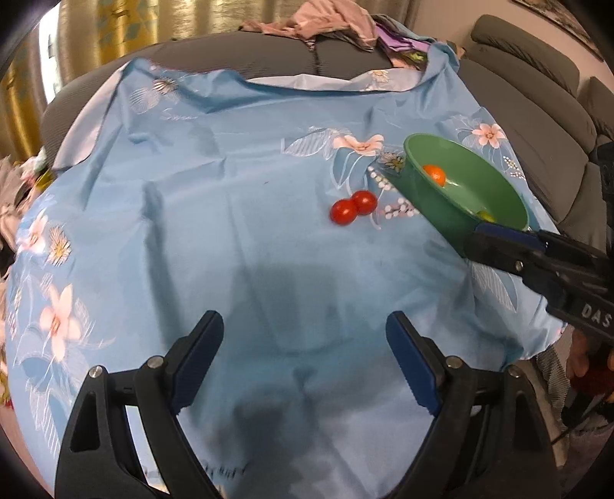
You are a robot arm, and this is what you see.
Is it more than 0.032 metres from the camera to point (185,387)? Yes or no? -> yes
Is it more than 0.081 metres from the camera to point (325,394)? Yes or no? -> yes
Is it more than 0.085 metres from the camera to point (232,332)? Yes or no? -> yes
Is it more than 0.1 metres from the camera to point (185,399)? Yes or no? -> no
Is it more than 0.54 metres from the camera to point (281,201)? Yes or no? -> no
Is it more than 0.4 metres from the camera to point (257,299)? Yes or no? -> no
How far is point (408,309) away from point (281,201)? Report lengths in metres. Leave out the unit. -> 0.186
